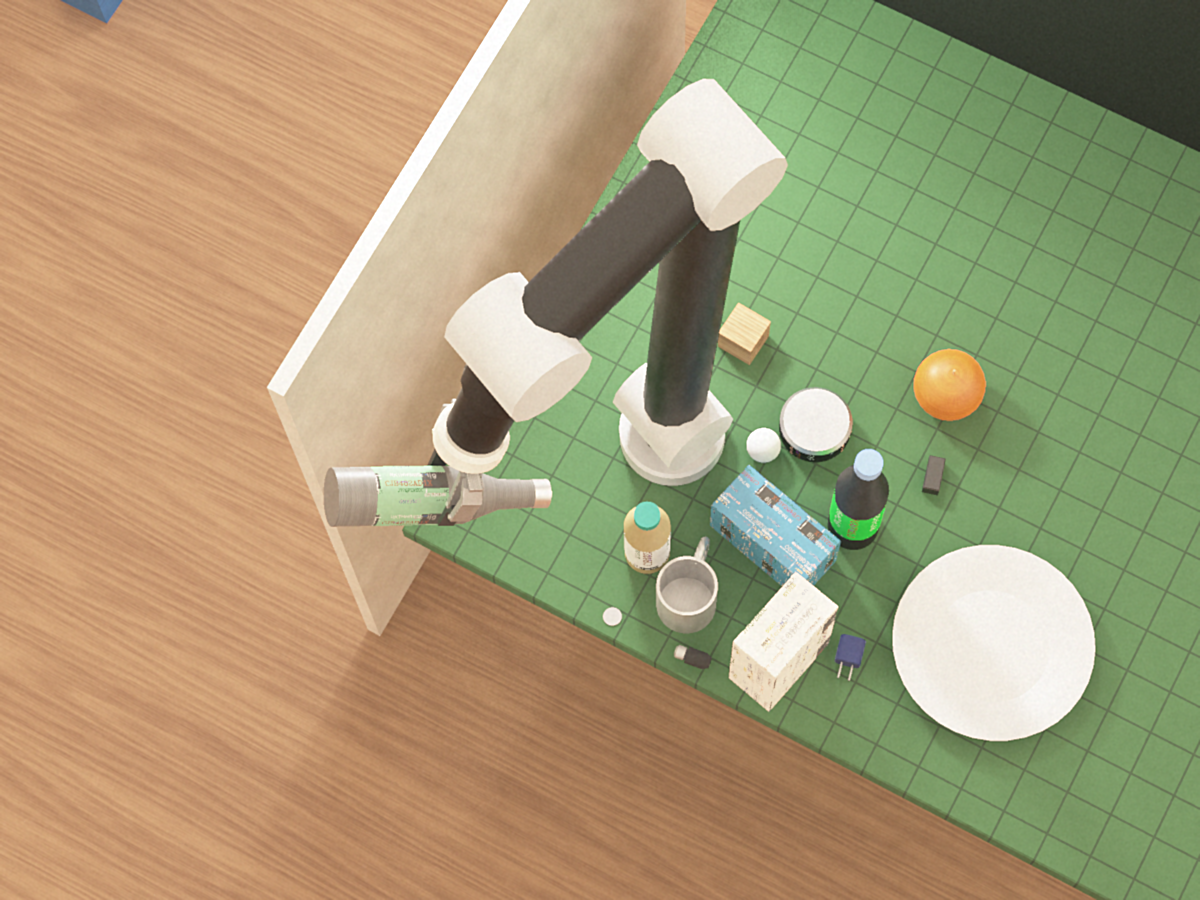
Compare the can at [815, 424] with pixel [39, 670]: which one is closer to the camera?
The can at [815, 424].
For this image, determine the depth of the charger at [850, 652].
2.87 meters.
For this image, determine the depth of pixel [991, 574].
2.91 meters.
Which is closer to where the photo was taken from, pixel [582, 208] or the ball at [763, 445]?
The ball at [763, 445].
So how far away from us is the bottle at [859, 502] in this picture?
2.79 meters.
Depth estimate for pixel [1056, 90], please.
3.12 meters.
